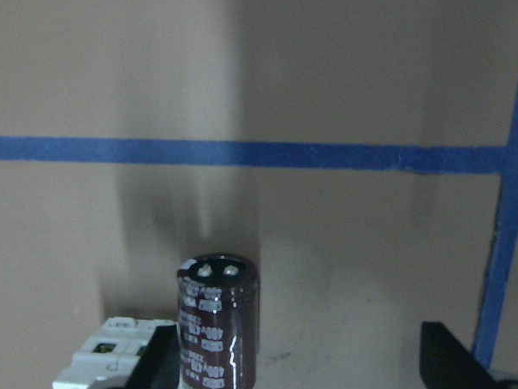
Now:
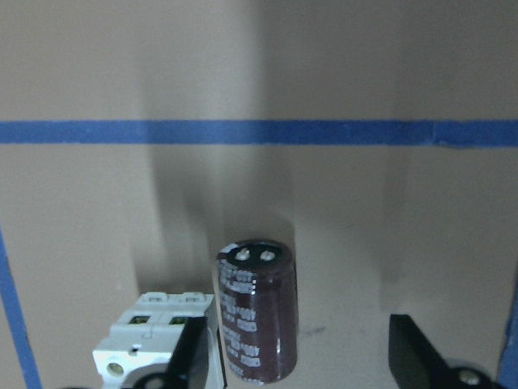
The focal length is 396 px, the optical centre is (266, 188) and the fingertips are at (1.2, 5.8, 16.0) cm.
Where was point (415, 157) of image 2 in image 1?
[381, 181]
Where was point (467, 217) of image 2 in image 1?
[434, 240]
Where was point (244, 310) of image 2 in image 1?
[210, 329]
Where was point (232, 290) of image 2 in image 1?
[198, 308]
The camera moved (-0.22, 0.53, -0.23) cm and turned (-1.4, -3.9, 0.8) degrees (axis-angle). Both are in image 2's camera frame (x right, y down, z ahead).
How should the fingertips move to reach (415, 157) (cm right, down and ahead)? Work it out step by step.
Match in image 1: (381, 181)
Lens distortion: small, but the point shifts too little to triangulate reliably
Depth by eye ≈ 15.7 cm
Right of the camera = (x − centre x) × depth ÷ focal length = (415 − 266) × 15.7 ÷ 396 = 5.9 cm
Down from the camera = (y − centre y) × depth ÷ focal length = (157 − 188) × 15.7 ÷ 396 = -1.2 cm
Offset = (right, down, depth) − fingertips = (5.9, -1.2, 15.7) − (1.2, 5.8, 16.0) = (4.7, -7.0, -0.3) cm
Between the fingers? no
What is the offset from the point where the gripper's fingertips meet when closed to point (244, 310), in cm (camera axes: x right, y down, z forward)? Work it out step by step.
Match in image 1: (210, 329)
Lens distortion: small
Corrected for the turn = (210, 329) rotated by (1.4, 3.9, -0.8) degrees = (239, 318)
Shift in y = 318 − 310 = 8 px, too small to triangulate
Depth by eye ≈ 16.2 cm
Right of the camera = (x − centre x) × depth ÷ focal length = (244 − 266) × 16.2 ÷ 396 = -0.9 cm
Down from the camera = (y − centre y) × depth ÷ focal length = (310 − 188) × 16.2 ÷ 396 = 5.0 cm
Offset = (right, down, depth) − fingertips = (-0.9, 5.0, 16.2) − (1.2, 5.8, 16.0) = (-2.1, -0.8, 0.2) cm
Between the fingers? maybe
